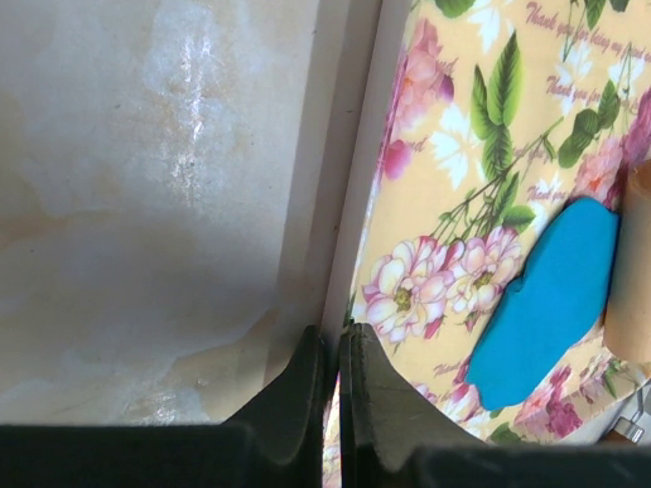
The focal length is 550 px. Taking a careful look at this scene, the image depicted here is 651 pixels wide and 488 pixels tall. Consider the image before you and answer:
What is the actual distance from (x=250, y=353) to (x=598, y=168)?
15.1 cm

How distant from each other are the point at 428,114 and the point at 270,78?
46 mm

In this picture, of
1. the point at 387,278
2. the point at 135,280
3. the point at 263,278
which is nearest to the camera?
the point at 135,280

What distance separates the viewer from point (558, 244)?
0.204m

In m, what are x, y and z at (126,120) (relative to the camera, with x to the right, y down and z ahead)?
(-0.035, -0.022, 0.098)

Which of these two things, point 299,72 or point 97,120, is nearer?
point 97,120

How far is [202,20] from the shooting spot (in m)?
0.100

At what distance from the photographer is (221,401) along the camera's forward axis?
0.462 ft

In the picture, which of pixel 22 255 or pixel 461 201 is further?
pixel 461 201

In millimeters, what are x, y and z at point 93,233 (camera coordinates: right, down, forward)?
(-43, -2, 103)

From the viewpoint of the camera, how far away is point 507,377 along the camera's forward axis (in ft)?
0.751

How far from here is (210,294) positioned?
0.125m

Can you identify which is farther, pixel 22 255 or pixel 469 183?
pixel 469 183

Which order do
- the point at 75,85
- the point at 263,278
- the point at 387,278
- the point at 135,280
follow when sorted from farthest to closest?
the point at 387,278, the point at 263,278, the point at 135,280, the point at 75,85

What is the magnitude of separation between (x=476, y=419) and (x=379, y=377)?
0.148m

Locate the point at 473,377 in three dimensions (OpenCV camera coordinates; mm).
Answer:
(58, 53, 211)

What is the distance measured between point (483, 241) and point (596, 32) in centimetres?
7.3

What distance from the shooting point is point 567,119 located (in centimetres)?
17.8

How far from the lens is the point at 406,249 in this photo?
0.156m

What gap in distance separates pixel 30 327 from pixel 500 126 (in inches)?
5.11

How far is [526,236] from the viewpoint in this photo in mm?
193

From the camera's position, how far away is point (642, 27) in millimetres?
183

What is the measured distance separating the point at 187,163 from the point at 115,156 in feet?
0.046
